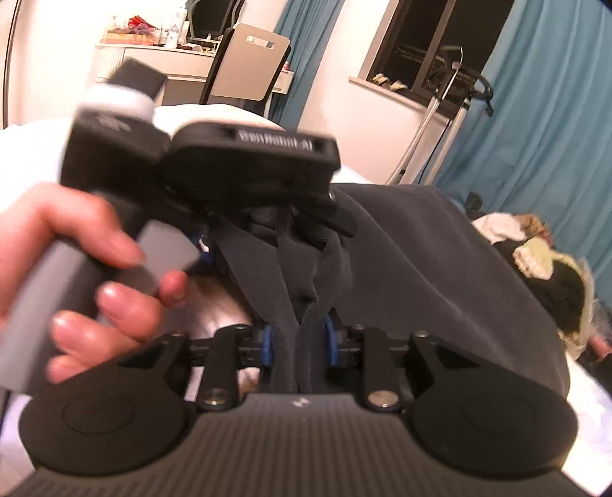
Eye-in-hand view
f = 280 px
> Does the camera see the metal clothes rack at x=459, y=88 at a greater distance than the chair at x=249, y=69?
No.
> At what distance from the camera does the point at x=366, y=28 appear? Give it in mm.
1290 millimeters or so.
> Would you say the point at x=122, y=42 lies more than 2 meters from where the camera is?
No.
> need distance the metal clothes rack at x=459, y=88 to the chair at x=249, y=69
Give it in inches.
It's about 34.4 inches.
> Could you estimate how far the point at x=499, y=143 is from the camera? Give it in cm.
Somewhere near 101.3 centimeters.
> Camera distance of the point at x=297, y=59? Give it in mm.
Depth: 1529 millimeters.
